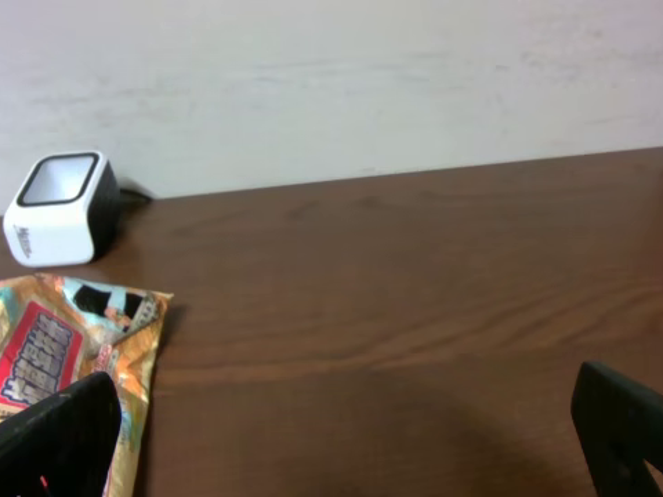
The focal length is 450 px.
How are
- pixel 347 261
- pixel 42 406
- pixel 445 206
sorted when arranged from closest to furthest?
1. pixel 42 406
2. pixel 347 261
3. pixel 445 206

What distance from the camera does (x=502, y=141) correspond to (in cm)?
61.1

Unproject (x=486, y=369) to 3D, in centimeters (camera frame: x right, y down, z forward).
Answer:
(10.8, 8.4, 30.9)

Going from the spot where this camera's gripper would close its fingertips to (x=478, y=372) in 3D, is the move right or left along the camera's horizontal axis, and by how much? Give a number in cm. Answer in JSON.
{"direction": "right", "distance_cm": 10.0}

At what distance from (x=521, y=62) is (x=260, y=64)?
328 mm

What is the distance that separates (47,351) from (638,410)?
310 millimetres

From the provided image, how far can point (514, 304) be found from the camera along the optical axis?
364 millimetres

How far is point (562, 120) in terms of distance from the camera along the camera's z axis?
1.980ft

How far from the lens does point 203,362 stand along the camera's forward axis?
33.7 cm

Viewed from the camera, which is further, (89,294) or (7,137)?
(7,137)

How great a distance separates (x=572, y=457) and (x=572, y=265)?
0.20 m

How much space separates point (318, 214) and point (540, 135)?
336 millimetres

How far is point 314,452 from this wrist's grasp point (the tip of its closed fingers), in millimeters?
192

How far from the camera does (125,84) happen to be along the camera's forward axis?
535 mm

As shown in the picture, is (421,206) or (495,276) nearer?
(495,276)

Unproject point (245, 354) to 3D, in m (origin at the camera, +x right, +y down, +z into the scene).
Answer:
(-0.065, 0.080, 0.340)

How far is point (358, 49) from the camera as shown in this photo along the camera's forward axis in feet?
1.76

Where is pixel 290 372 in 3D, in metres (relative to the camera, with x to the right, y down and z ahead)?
(-0.029, 0.088, 0.321)

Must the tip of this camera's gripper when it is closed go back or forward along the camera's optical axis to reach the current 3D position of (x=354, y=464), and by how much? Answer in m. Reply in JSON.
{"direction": "forward", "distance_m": 0.162}

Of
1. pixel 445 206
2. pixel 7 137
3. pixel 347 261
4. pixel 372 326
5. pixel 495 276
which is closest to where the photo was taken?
pixel 372 326

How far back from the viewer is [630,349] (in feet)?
1.02

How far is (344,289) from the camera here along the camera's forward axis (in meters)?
0.40

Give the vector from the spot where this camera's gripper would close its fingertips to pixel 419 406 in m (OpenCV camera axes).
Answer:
(0.055, 0.067, 0.192)

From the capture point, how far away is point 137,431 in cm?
28.3

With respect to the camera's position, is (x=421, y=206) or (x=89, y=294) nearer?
(x=89, y=294)

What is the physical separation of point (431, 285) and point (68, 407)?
34.3 centimetres

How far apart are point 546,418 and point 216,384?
0.22 metres
